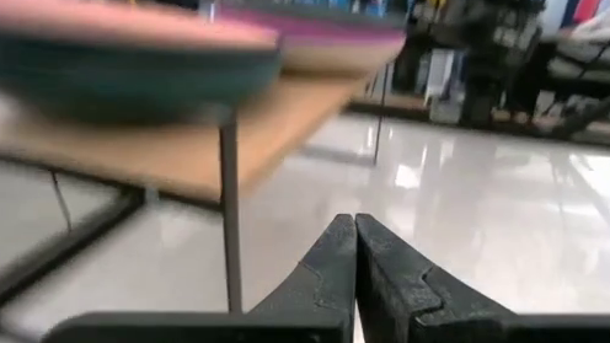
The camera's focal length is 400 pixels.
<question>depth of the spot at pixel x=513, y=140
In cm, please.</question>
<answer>about 67.2 centimetres</answer>
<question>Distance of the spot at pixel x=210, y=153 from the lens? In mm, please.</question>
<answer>about 203 millimetres</answer>
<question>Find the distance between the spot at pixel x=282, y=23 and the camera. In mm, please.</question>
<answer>about 334 millimetres</answer>
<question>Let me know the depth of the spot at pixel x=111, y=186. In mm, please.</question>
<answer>about 186 millimetres</answer>
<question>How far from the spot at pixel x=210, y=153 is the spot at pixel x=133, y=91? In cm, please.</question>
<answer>about 4.7 centimetres</answer>
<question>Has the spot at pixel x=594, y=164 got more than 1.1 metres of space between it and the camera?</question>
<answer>no</answer>
